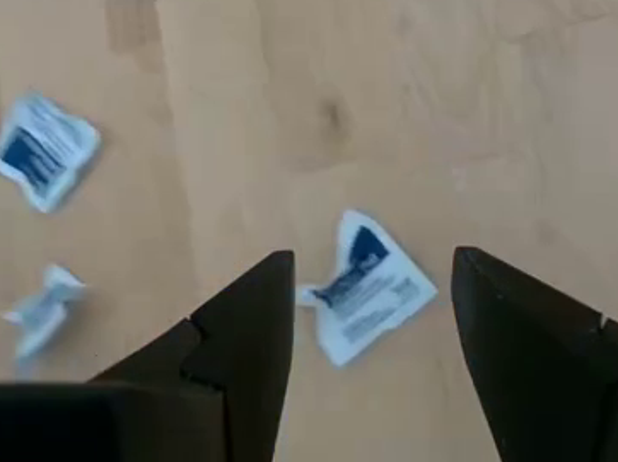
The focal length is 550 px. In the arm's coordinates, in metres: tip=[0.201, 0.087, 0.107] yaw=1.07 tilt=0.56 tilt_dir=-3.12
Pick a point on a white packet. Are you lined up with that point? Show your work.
White packet: pixel (381, 290)
Where the gripper would land: (429, 255)
Offset right in the picture: about -0.019 m
Offset up in the picture: about -0.013 m
Picture right, in the arm's axes = (cos(yaw), sin(yaw)) = (cos(1.07), sin(1.07)) = (0.480, 0.877)
Picture up, in the arm's axes = (-sin(yaw), cos(yaw)) = (-0.877, 0.480)
Move = offset right * picture right + offset up * picture up = -0.019 * (0.480, 0.877) + (-0.013) * (-0.877, 0.480) = (0.002, -0.023) m
Target = tip + move = (0.201, 0.087) + (0.002, -0.023) = (0.203, 0.064) m
Length of the move = sqrt(0.002^2 + (-0.023)^2) = 0.023 m
Lined up (within 0.02 m)? 0.023 >= 0.02, so no
